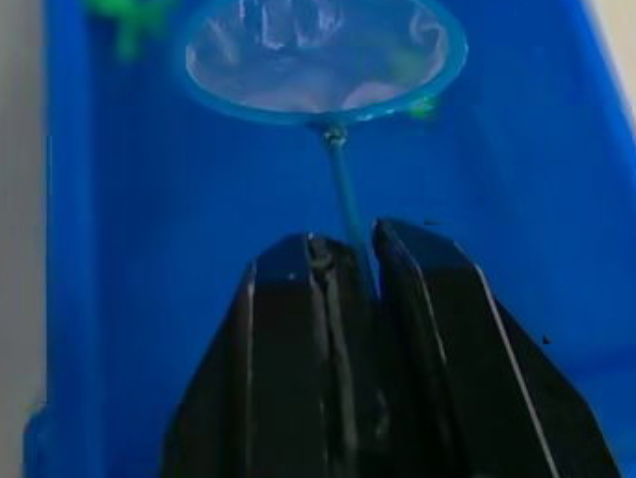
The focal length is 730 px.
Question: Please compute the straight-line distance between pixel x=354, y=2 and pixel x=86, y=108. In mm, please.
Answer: It comes to 79 millimetres.

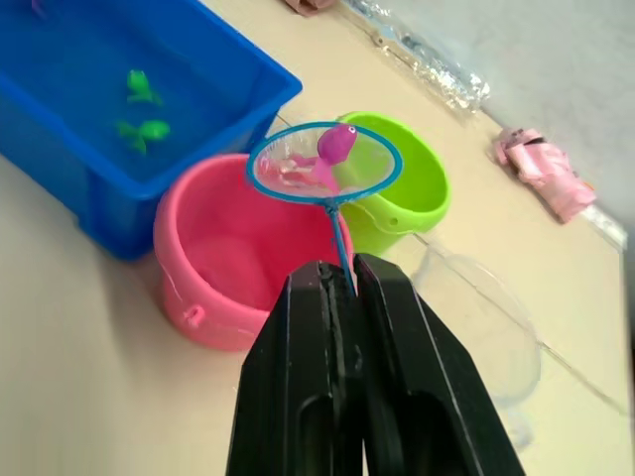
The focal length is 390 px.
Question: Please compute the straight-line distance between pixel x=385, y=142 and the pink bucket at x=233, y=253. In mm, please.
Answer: It comes to 144 millimetres.

